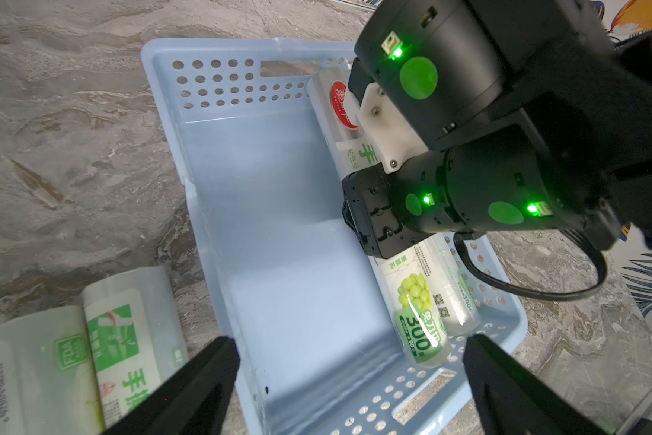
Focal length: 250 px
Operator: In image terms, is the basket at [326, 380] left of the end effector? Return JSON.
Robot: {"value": true}
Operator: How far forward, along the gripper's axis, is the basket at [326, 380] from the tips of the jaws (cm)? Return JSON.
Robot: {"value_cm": 8.2}
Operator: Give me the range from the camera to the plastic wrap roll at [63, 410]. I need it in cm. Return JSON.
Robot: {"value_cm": 14.4}
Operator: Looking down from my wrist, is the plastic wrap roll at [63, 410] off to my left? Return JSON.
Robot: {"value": true}
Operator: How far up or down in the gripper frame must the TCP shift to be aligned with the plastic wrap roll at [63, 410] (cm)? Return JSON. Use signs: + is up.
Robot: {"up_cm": -7.4}
